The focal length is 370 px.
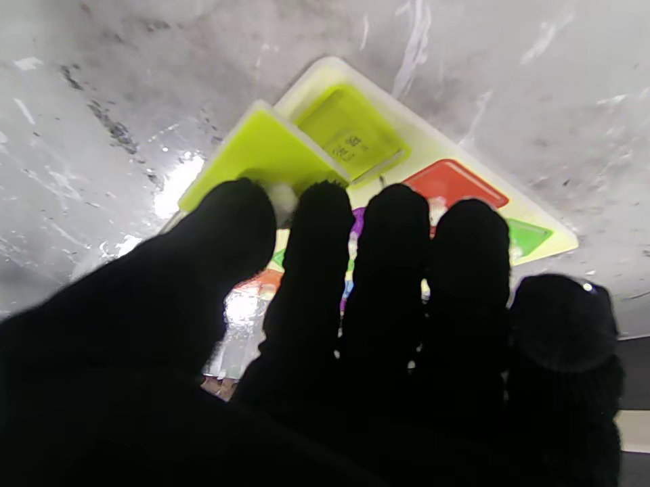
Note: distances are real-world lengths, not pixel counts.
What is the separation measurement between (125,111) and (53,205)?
0.109m

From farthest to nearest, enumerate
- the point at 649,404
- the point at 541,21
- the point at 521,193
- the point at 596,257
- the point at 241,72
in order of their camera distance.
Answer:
the point at 649,404 > the point at 596,257 > the point at 521,193 > the point at 241,72 > the point at 541,21

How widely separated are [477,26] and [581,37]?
1.24 inches

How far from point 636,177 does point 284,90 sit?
158mm

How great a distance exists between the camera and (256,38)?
0.112m

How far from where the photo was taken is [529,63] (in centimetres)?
11.4

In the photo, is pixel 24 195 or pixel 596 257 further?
pixel 596 257

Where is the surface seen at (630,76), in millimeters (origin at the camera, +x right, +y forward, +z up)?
(99, 116, 54)

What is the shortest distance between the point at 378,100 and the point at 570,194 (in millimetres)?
113

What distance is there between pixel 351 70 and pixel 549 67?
0.062 meters

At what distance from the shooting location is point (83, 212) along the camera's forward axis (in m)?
0.216

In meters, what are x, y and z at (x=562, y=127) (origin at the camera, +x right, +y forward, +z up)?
(0.090, 0.137, 0.044)

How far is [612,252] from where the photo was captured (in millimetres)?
228

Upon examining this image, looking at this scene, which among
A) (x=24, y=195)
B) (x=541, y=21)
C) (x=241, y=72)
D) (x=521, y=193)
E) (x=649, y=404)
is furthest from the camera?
(x=649, y=404)

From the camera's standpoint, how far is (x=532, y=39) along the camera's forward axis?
4.20 inches

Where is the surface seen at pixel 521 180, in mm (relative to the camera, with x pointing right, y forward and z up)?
(89, 166, 29)

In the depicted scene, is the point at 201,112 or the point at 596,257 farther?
the point at 596,257

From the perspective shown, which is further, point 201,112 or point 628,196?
point 628,196

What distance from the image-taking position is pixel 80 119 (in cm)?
14.8

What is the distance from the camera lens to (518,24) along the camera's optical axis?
4.04 inches

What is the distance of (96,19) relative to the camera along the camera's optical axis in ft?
0.362

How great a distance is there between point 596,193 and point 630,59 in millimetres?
79

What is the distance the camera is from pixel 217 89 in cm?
13.1
